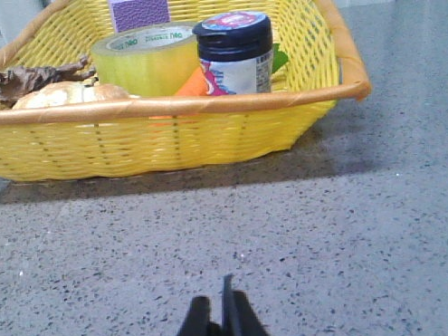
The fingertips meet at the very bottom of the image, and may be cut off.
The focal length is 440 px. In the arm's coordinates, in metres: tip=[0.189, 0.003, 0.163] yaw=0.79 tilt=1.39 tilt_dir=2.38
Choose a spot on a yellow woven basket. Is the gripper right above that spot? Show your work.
Yellow woven basket: at (152, 139)
Where the gripper would land: below the image
Error right in the image ≈ -0.040 m
Error up in the image ≈ 0.166 m
Image right, in the arm's axes = (cos(yaw), sin(yaw)) = (cos(0.79), sin(0.79)) = (0.704, 0.710)
Image up, in the arm's axes = (-sin(yaw), cos(yaw)) = (-0.710, 0.704)
Move = error right × image right + error up × image up = -0.040 × (0.704, 0.710) + 0.166 × (-0.710, 0.704) = (-0.146, 0.088) m
Target = tip + move = (0.189, 0.003) + (-0.146, 0.088) = (0.043, 0.091) m
Length of the move = √((-0.146)² + 0.088²) = 0.170 m
Lined up (within 0.02 m)? 0.170 ≥ 0.02, so no
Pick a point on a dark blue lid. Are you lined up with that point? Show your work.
Dark blue lid: at (234, 50)
Where the gripper would land: below the image
Error right in the image ≈ 0.015 m
Error up in the image ≈ 0.195 m
Image right, in the arm's axes = (cos(yaw), sin(yaw)) = (cos(0.79), sin(0.79)) = (0.704, 0.710)
Image up, in the arm's axes = (-sin(yaw), cos(yaw)) = (-0.710, 0.704)
Move = error right × image right + error up × image up = 0.015 × (0.704, 0.710) + 0.195 × (-0.710, 0.704) = (-0.128, 0.148) m
Target = tip + move = (0.189, 0.003) + (-0.128, 0.148) = (0.061, 0.151) m
Length of the move = √((-0.128)² + 0.148²) = 0.196 m
Lined up (within 0.02 m)? 0.196 ≥ 0.02, so no
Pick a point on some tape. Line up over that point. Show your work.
Tape: at (144, 56)
Where the gripper would land: below the image
Error right in the image ≈ -0.055 m
Error up in the image ≈ 0.285 m
Image right, in the arm's axes = (cos(yaw), sin(yaw)) = (cos(0.79), sin(0.79)) = (0.704, 0.710)
Image up, in the arm's axes = (-sin(yaw), cos(yaw)) = (-0.710, 0.704)
Move = error right × image right + error up × image up = -0.055 × (0.704, 0.710) + 0.285 × (-0.710, 0.704) = (-0.241, 0.162) m
Target = tip + move = (0.189, 0.003) + (-0.241, 0.162) = (-0.052, 0.165) m
Length of the move = √((-0.241)² + 0.162²) = 0.290 m
Lined up before the move (within 0.02 m)? 0.290 ≥ 0.02, so no
